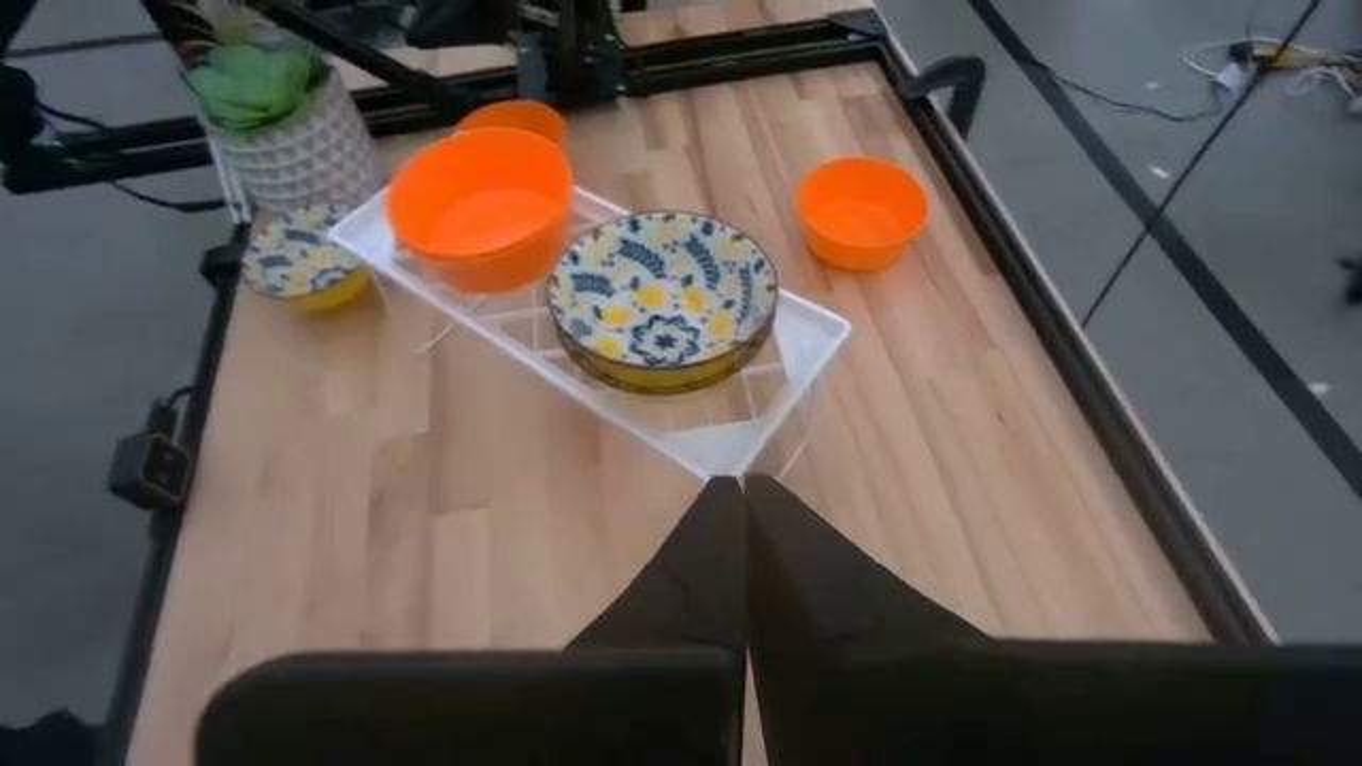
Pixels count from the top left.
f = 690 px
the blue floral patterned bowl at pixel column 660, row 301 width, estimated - 12.0 centimetres.
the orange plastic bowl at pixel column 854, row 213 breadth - 11.7 centimetres.
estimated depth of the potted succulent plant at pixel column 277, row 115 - 60.9 centimetres.
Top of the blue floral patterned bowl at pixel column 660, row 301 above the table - 21.9 centimetres.
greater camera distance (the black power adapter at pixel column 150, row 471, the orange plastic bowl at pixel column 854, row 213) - The orange plastic bowl.
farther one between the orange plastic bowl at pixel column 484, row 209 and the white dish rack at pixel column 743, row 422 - The orange plastic bowl.
